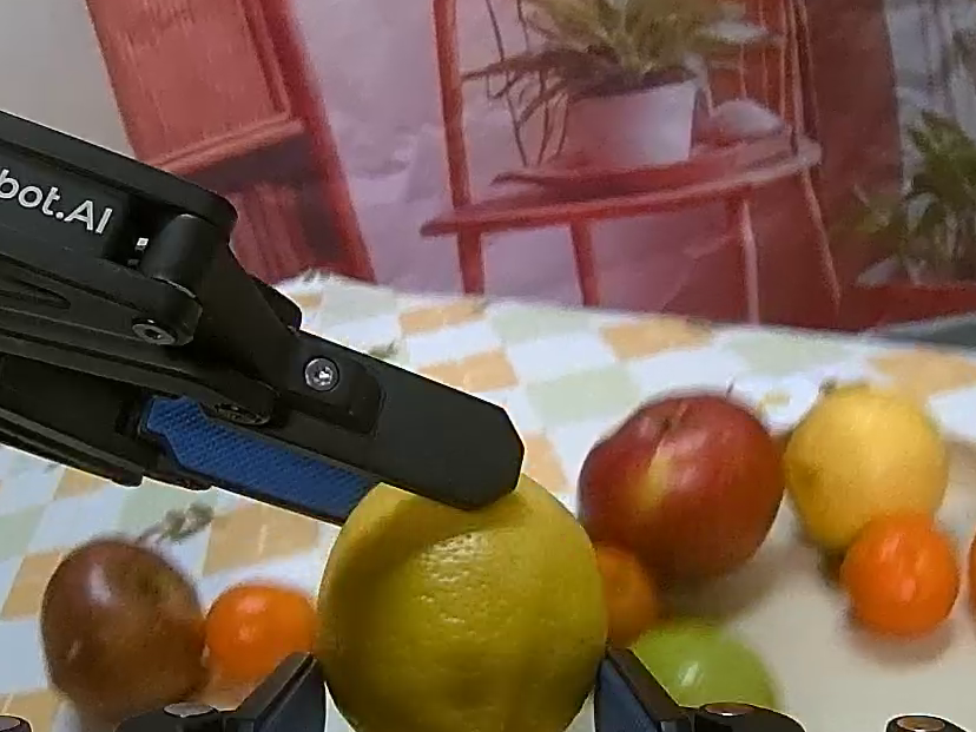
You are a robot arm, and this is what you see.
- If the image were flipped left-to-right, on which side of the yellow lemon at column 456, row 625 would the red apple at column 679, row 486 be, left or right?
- left
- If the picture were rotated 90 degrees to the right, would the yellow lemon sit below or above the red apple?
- above
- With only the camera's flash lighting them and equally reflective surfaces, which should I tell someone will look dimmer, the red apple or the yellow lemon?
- the red apple
